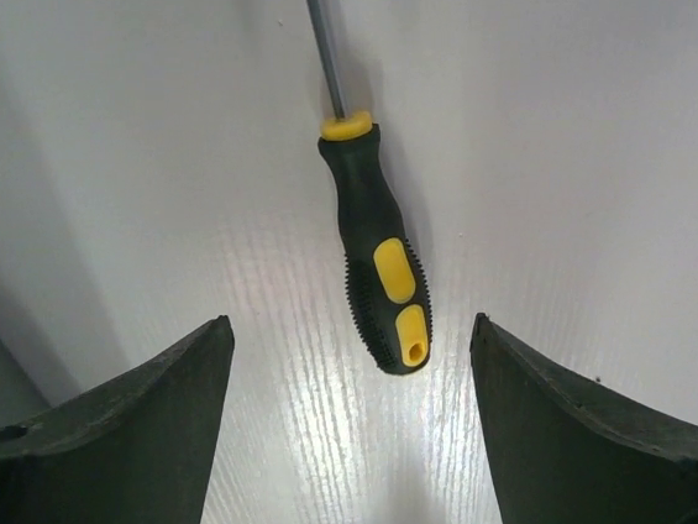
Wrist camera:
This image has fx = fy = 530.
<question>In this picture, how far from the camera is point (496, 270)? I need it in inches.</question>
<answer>8.4 inches from the camera.</answer>
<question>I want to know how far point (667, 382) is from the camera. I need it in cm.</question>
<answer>24.8 centimeters.</answer>
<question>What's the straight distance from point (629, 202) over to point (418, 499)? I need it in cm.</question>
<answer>Around 19.7 centimeters, point to point.</answer>
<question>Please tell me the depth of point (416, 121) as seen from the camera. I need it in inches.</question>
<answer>7.1 inches.</answer>
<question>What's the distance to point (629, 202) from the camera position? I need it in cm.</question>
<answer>19.7 centimeters or so.</answer>
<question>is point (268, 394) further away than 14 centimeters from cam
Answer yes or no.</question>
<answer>Yes.</answer>
